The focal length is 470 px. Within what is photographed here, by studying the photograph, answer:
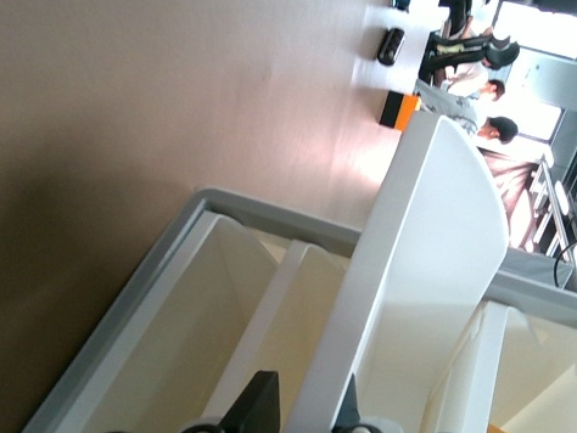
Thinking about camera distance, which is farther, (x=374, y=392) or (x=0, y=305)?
(x=374, y=392)

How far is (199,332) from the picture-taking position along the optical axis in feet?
1.191

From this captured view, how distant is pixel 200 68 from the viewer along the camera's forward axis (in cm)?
30.5

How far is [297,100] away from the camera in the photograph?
1.619 feet

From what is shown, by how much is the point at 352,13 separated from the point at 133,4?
16.05 inches

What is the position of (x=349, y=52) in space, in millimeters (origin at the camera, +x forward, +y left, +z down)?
(631, -83, -221)

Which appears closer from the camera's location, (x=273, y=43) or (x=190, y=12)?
(x=190, y=12)

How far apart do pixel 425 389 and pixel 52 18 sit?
1.066 feet

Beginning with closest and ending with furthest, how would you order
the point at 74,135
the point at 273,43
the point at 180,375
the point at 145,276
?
1. the point at 74,135
2. the point at 145,276
3. the point at 180,375
4. the point at 273,43

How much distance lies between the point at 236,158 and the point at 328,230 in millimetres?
124

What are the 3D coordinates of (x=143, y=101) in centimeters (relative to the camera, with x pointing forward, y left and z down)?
(26.3, 7.8, -6.2)

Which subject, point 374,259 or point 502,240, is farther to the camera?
point 502,240

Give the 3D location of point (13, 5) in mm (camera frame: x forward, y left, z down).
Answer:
(179, 99, -76)

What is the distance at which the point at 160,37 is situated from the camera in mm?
259

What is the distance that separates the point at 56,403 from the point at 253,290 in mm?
167

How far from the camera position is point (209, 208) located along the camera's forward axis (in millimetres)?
338

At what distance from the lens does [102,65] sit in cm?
22.8

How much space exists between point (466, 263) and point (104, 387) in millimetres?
208

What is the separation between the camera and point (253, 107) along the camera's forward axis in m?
0.399

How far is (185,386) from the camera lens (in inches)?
14.58

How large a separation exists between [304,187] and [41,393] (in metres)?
0.418

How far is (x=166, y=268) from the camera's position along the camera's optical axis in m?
0.310

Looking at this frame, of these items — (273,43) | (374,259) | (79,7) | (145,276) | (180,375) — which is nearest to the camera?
(374,259)
